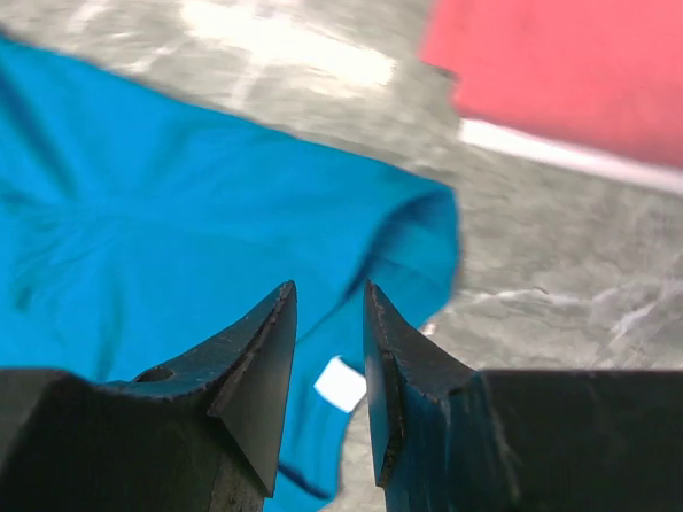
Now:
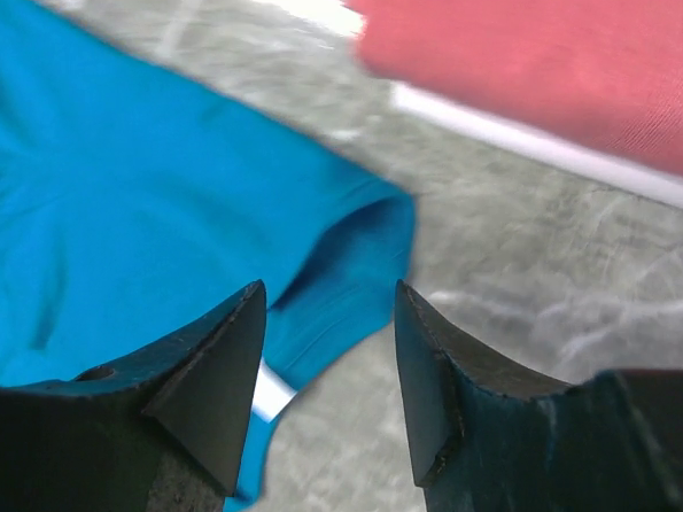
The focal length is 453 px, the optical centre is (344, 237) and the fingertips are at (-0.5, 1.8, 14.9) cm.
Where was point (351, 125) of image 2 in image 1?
[417, 157]
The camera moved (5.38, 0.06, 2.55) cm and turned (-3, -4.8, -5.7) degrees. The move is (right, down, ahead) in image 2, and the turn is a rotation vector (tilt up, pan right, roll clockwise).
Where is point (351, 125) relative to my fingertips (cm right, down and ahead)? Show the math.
Same point in image 1: (417, 157)
Lens distortion: small
Without the rotation = (417, 157) rotated by (3, 4.8, 5.7) degrees = (467, 140)
Parallax in x = 467 - 351 = 116 px
Pixels from centre = 467 - 344 = 123 px
Depth = (focal length * move right - pixels from centre * move ahead) / parallax = (453 * 5.38 - 123 * 2.55) / 116 = (2437.14 - 313.65) / 116 = 2123.49 / 116 = 18.3 cm
Right of the camera = (x - centre x) * depth / focal length = (351 - 344) * 18.3 / 453 = 0.3 cm
Down from the camera = (y - centre y) * depth / focal length = (125 - 237) * 18.3 / 453 = -4.5 cm
Offset = (right, down, depth) - fingertips = (0.3, -4.5, 18.3) - (-0.5, 1.8, 14.9) = (0.8, -6.3, 3.4) cm
Between the fingers? no
